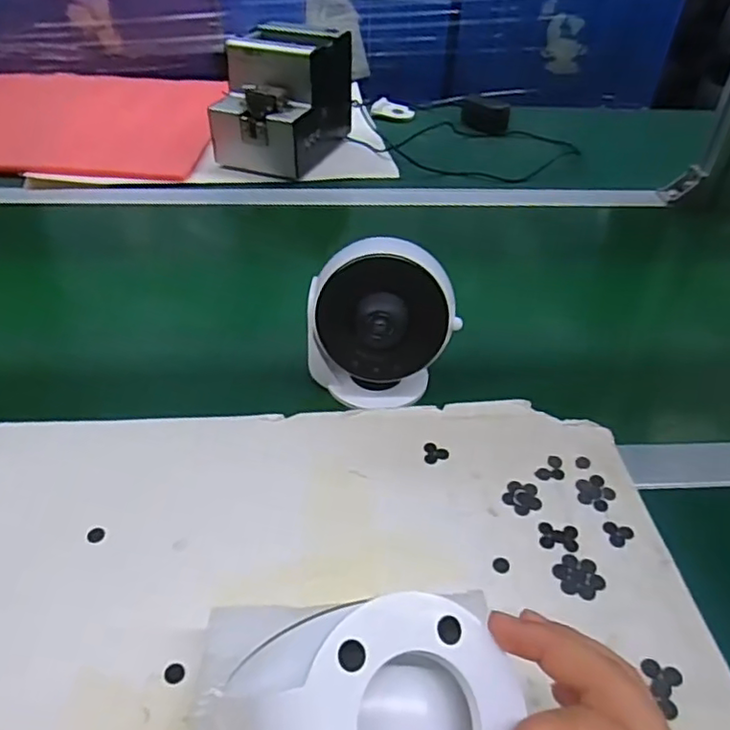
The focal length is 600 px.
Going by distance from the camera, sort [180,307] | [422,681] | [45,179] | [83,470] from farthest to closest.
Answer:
1. [180,307]
2. [45,179]
3. [83,470]
4. [422,681]

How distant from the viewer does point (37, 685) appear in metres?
0.32

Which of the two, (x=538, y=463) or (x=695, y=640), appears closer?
(x=695, y=640)

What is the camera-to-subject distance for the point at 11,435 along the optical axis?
16.94 inches

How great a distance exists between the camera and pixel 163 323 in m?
1.33

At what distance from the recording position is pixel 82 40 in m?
1.04

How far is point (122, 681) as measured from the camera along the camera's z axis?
321mm

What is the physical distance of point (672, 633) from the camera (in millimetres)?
349

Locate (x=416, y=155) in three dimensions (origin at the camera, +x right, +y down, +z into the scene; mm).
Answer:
(70, -287, 828)

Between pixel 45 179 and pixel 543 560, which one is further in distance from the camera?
pixel 45 179

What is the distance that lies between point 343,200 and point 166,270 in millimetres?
644

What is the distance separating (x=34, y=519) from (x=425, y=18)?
105.6cm

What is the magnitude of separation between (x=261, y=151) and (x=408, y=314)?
0.45 m

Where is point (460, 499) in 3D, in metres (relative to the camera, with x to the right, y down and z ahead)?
(0.066, 0.093, 0.417)

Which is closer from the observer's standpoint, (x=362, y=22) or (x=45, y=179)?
(x=45, y=179)

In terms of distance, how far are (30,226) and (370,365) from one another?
913 millimetres

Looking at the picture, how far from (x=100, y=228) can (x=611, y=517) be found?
43.54 inches

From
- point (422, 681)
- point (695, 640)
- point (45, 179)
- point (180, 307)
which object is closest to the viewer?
point (422, 681)

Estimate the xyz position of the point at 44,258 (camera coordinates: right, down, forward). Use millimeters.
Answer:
(-605, -202, 1141)

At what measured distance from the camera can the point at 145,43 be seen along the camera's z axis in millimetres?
1057

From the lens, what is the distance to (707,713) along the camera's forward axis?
1.046ft

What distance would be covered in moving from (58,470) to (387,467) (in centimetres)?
22.7

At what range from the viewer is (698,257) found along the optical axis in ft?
2.77
